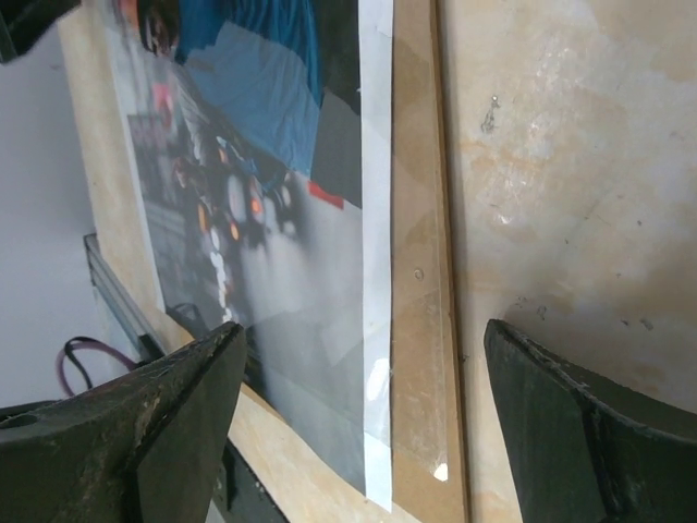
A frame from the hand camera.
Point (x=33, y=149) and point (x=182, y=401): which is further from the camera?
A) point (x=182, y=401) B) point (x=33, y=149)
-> B
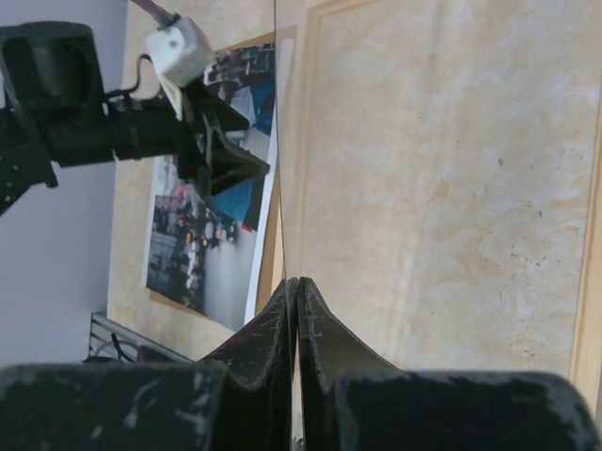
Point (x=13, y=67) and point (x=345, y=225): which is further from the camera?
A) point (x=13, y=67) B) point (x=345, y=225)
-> B
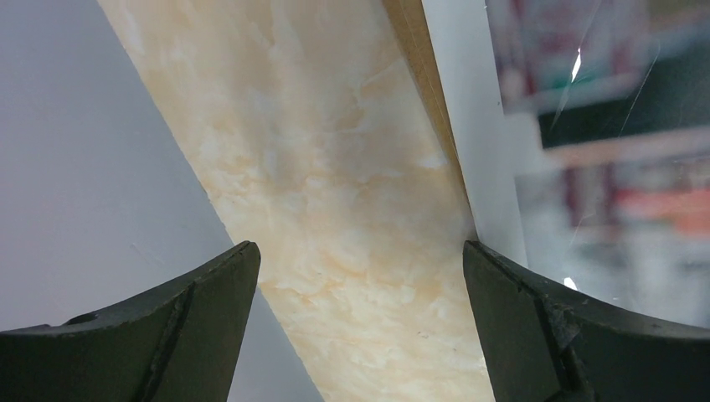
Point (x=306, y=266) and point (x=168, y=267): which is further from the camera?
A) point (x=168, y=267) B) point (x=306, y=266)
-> A
